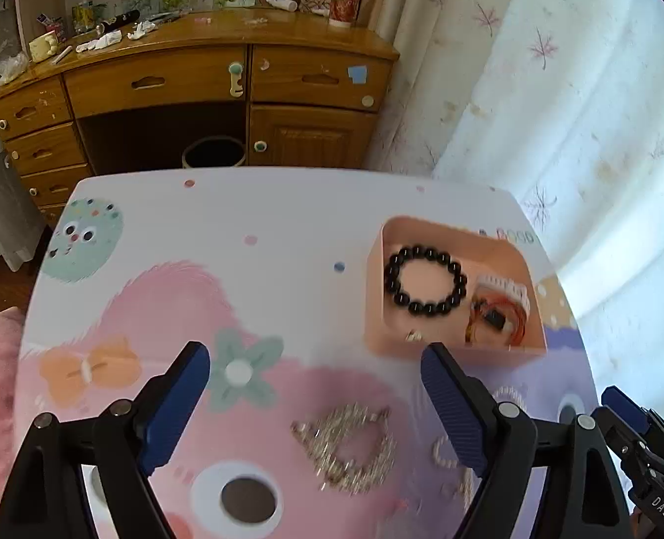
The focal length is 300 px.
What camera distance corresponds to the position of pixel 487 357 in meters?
0.242

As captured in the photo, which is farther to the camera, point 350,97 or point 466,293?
point 350,97

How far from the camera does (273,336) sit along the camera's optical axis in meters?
0.246

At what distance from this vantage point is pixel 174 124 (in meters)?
0.942

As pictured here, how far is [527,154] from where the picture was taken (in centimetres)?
40.1

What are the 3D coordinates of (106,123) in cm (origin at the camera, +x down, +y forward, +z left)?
(-45.2, 66.1, 68.5)

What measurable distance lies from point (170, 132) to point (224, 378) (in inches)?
43.53

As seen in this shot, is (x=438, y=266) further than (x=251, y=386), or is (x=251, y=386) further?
(x=438, y=266)

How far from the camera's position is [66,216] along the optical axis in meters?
0.258

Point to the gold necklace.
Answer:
(347,449)

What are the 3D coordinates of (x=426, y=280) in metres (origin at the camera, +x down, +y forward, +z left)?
(0.012, 0.307, -0.098)

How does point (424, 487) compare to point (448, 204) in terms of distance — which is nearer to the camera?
point (424, 487)

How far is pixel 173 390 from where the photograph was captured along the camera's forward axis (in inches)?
3.04

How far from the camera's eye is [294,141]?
0.763 meters

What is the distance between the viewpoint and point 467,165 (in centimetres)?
46.7

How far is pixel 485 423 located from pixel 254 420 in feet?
0.608

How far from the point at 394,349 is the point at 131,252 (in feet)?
0.868

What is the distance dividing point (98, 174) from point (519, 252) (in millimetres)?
1064
